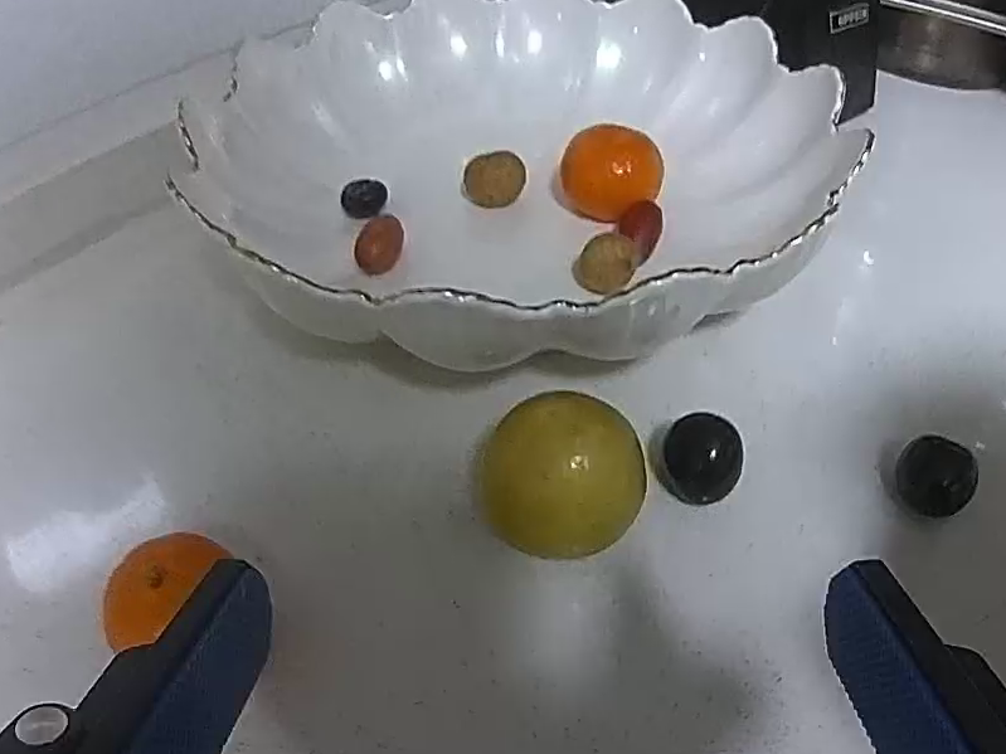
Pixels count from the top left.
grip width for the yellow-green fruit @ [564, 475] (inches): 1.9
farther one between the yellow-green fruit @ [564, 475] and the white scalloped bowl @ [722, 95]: white scalloped bowl
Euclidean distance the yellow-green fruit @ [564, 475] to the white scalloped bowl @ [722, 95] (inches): 9.6
